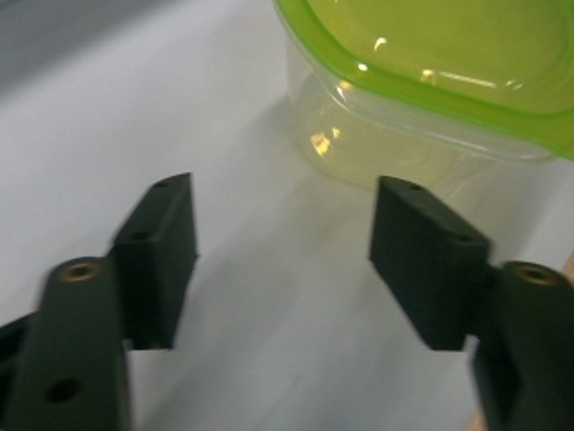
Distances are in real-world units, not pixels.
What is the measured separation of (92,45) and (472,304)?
0.565 ft

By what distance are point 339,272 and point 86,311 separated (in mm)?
90

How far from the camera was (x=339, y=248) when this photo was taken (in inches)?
5.45

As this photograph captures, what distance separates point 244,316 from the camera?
0.123 meters

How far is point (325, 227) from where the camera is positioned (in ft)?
0.464

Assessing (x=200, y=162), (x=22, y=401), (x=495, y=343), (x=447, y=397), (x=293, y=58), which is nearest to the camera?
(x=22, y=401)

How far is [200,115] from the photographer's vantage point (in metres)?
0.154

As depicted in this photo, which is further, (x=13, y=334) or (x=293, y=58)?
(x=293, y=58)

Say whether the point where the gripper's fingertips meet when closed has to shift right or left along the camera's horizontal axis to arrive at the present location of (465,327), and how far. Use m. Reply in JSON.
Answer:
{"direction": "right", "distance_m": 0.034}

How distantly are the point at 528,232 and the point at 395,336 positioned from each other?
0.232 ft

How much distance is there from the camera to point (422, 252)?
0.085m

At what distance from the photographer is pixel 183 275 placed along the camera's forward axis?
0.292 feet

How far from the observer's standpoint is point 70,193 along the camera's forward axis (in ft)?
0.430

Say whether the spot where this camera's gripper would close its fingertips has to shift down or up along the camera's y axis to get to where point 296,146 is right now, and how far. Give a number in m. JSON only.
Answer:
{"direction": "up", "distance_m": 0.029}

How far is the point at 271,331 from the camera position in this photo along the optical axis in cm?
12.2

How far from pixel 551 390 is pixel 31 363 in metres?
0.070

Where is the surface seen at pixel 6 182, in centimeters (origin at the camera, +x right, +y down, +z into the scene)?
(-9.8, -1.2, 12.9)

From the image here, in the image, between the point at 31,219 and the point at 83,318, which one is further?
the point at 31,219

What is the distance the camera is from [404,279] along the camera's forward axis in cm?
9.2

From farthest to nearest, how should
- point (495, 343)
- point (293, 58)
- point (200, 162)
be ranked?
point (293, 58)
point (200, 162)
point (495, 343)

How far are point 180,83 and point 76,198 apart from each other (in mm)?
64

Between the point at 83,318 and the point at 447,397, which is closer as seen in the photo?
the point at 83,318

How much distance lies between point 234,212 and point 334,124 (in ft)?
0.192

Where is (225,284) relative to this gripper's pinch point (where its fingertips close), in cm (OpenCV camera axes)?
(-2.2, 2.0, 1.4)

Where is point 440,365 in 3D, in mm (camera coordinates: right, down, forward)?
(48, 47, 126)

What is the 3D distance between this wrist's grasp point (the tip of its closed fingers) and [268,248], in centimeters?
2.5

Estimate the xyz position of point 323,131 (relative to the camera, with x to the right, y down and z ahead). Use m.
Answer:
(0.015, -0.034, 0.160)
